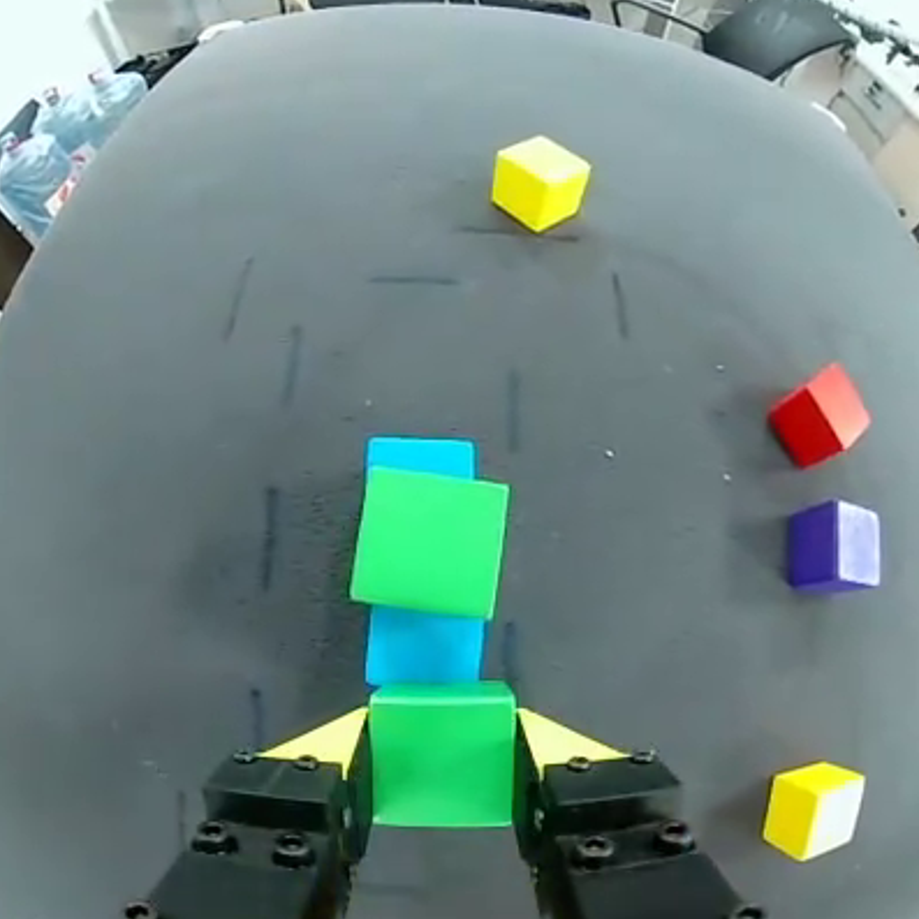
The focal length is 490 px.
If the yellow cube at (540,179) and the purple cube at (832,533) swapped places, would the yellow cube at (540,179) end up farther left in the picture? Return JSON.
=> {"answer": "no"}
To swap the yellow cube at (540,179) and the purple cube at (832,533), which way should someone at the camera slide the yellow cube at (540,179), right or left? Return JSON.
=> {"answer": "right"}
If the green cube at (431,533) and the yellow cube at (540,179) swapped places, would the green cube at (431,533) look smaller to the camera afterward? Return JSON.
=> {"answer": "yes"}
